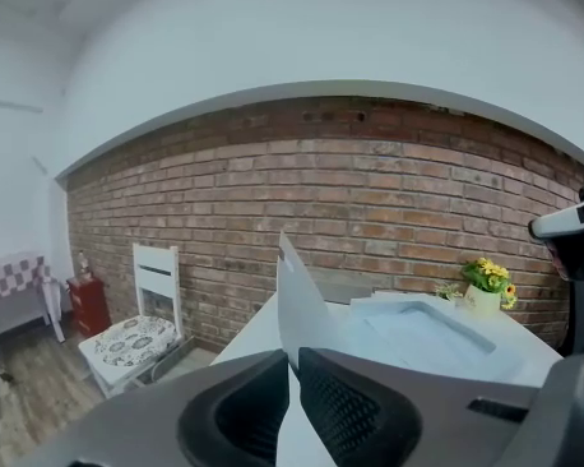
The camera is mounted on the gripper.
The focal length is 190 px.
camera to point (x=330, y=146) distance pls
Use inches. Its depth is about 26.0 in.
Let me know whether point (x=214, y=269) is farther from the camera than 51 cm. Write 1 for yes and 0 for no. 1
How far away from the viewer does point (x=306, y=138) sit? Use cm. Its depth is about 67.8 cm.
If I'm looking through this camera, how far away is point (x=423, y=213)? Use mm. It's 595 mm away.
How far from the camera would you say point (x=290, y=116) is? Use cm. Its depth is about 68.6 cm.
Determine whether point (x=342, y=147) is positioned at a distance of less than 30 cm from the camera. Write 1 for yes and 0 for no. 0
